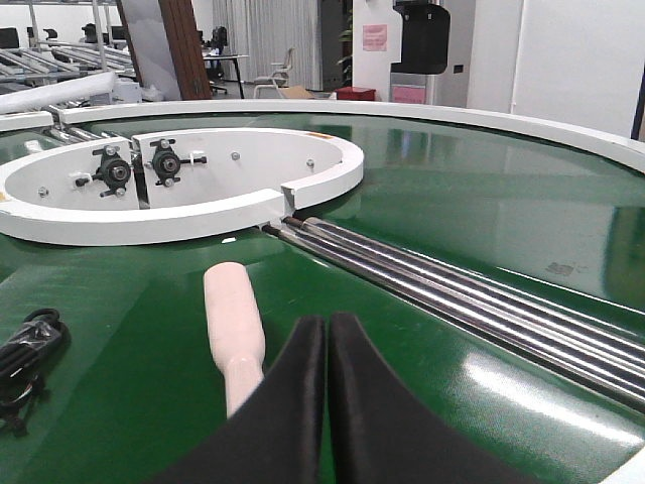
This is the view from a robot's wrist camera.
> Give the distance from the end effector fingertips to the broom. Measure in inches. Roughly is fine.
9
